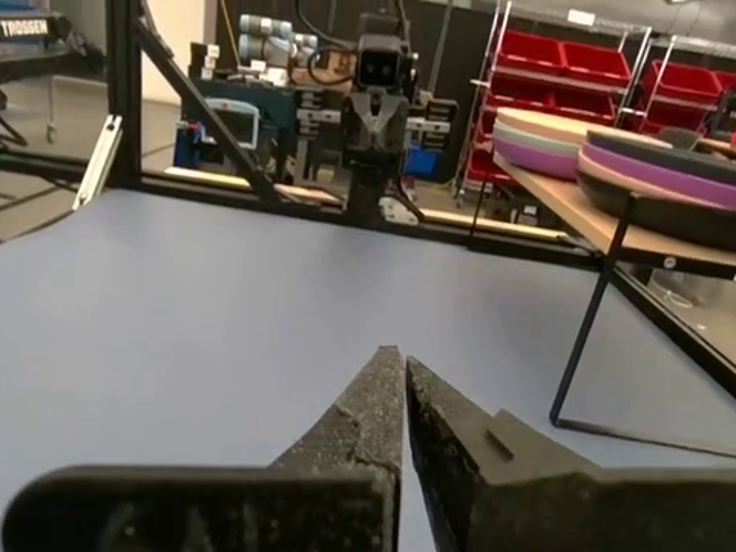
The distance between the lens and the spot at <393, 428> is 0.07 metres.
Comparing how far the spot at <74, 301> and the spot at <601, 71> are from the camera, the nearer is the spot at <74, 301>.
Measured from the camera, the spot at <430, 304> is 0.54 metres away.
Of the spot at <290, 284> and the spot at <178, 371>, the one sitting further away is the spot at <290, 284>.
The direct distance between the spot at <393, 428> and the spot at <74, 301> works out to 0.43 metres.
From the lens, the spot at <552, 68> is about 3.90 metres away.
